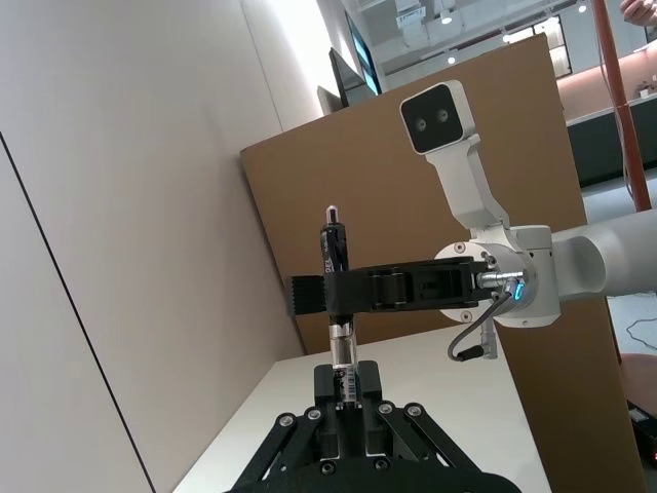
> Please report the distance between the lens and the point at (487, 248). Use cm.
29.8
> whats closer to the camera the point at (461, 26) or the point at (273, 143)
point at (273, 143)
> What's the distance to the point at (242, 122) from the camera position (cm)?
116.8
